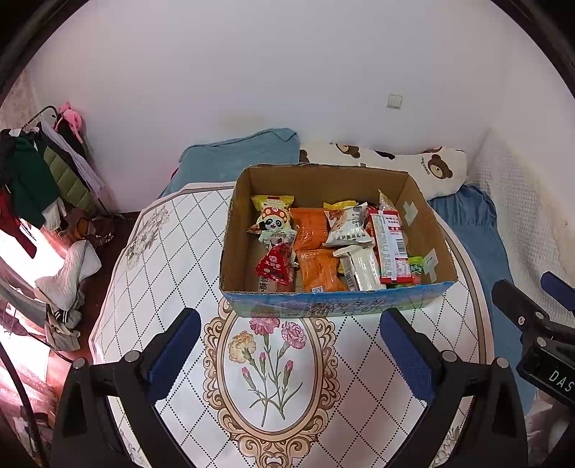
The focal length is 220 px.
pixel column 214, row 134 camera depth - 112.0 centimeters
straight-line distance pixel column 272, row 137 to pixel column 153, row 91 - 78.2 centimeters
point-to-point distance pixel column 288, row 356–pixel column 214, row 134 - 122.7 centimeters
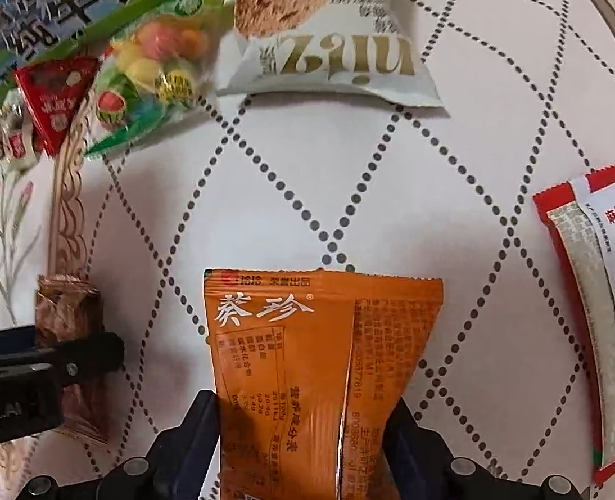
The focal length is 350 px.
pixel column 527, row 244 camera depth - 9.8 centimeters
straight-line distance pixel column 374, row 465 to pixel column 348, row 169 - 9.1 centimeters
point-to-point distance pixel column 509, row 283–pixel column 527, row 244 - 1.5 centimeters
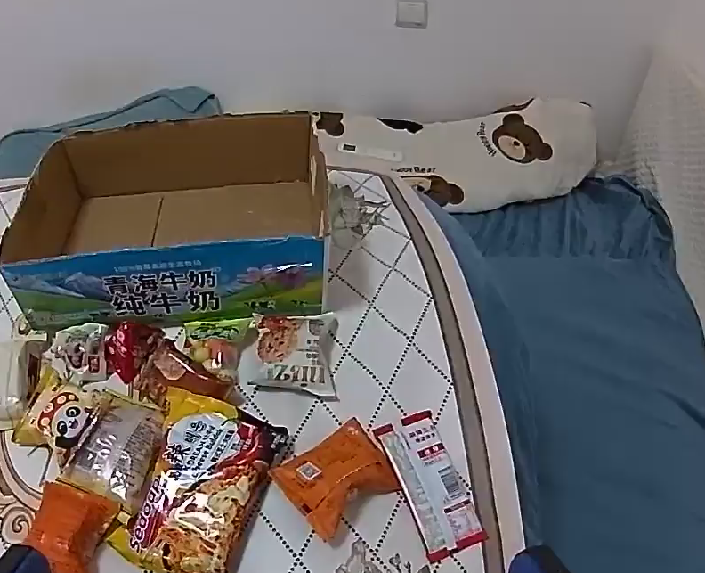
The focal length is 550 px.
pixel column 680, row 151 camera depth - 122.9 centimeters
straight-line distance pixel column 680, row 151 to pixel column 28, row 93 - 177.2 centimeters
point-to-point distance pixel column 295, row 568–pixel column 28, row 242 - 44.1 centimeters
